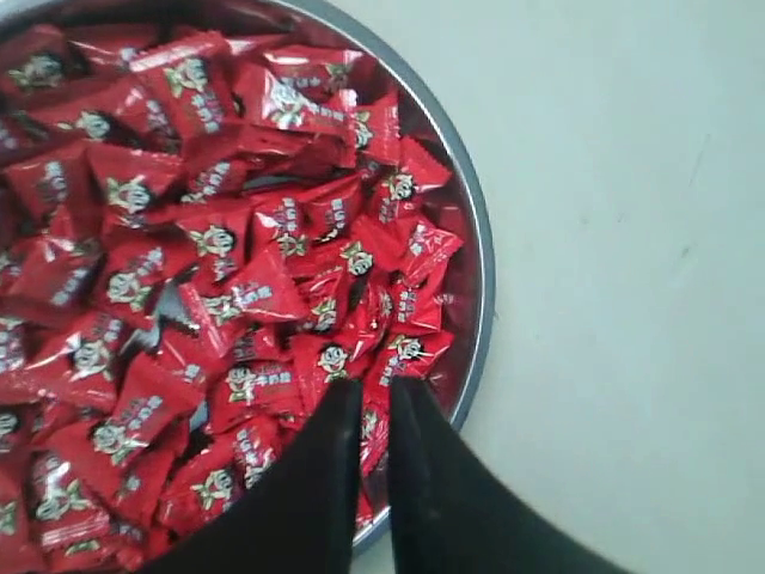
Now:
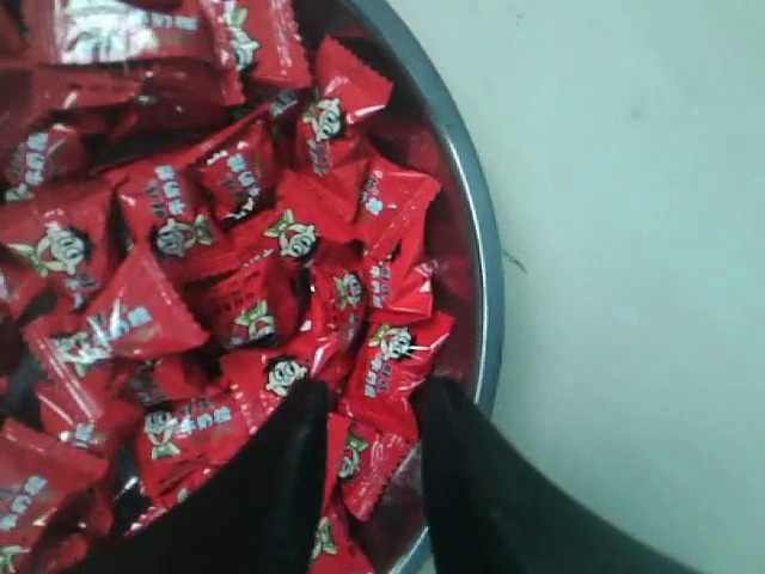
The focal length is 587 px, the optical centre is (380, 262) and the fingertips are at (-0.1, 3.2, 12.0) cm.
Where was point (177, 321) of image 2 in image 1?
[286, 300]
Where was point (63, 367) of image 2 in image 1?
[207, 318]
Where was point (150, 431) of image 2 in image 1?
[231, 381]
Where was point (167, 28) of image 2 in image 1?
[329, 117]
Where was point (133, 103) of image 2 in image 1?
[289, 156]
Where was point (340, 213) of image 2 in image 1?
[391, 250]
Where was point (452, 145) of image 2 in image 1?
[475, 217]
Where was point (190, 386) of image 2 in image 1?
[275, 351]
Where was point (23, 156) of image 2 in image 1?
[208, 175]
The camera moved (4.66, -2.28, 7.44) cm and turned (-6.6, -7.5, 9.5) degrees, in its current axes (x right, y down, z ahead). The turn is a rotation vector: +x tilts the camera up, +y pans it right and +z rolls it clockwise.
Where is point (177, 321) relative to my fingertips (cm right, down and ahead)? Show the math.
Match in image 1: (286, 300)
Lens distortion: small
With the camera's turn undone = (286, 300) rotated by (6.6, 7.5, -9.5) degrees = (365, 241)
Shift in x = 365 - 177 = 188 px
Pixels from centre = 365 - 380 = -15 px
Depth = (focal length * move right - pixels from centre * move ahead) / shift = (587 * 4.66 - (-15) * 7.44) / 188 = (2735.42 - (-111.6)) / 188 = 2847.02 / 188 = 15.1 cm
Right of the camera = (x - centre x) * depth / focal length = (177 - 380) * 15.1 / 587 = -5.2 cm
Down from the camera = (y - centre y) * depth / focal length = (321 - 262) * 15.1 / 587 = 1.5 cm
From the fingertips = (right, down, depth) - fingertips = (-5.2, 1.5, 15.1) - (-0.1, 3.2, 12.0) = (-5.1, -1.7, 3.1) cm
Between the fingers? no
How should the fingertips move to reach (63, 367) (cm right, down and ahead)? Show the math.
Match in image 1: (207, 318)
Lens distortion: small
With the camera's turn undone = (207, 318) rotated by (6.6, 7.5, -9.5) degrees = (294, 270)
Shift in x = 294 - 63 = 231 px
Pixels from centre = 294 - 380 = -86 px
Depth = (focal length * move right - pixels from centre * move ahead) / shift = (587 * 4.66 - (-86) * 7.44) / 231 = (2735.42 - (-639.84)) / 231 = 3375.26 / 231 = 14.6 cm
Right of the camera = (x - centre x) * depth / focal length = (63 - 380) * 14.6 / 587 = -7.9 cm
Down from the camera = (y - centre y) * depth / focal length = (367 - 262) * 14.6 / 587 = 2.6 cm
From the fingertips = (right, down, depth) - fingertips = (-7.9, 2.6, 14.6) - (-0.1, 3.2, 12.0) = (-7.8, -0.6, 2.6) cm
Between the fingers? no
